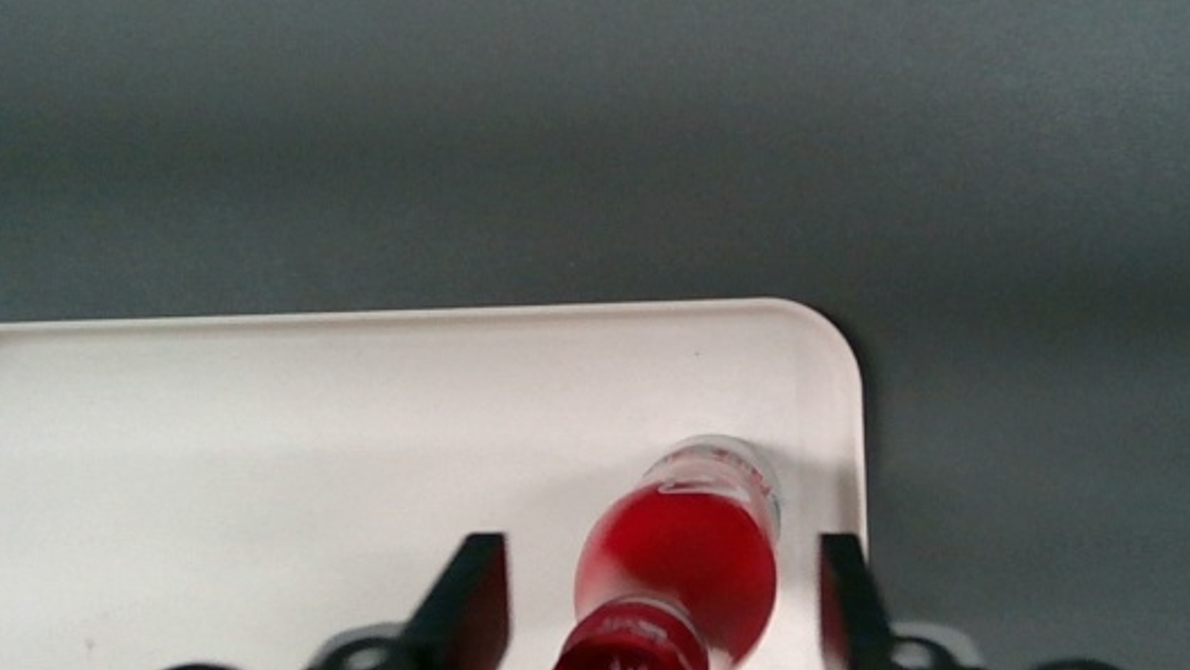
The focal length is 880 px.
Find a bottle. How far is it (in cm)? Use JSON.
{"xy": [677, 562], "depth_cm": 19.4}
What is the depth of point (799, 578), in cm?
32.4
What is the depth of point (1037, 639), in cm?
31.7
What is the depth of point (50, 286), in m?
0.353
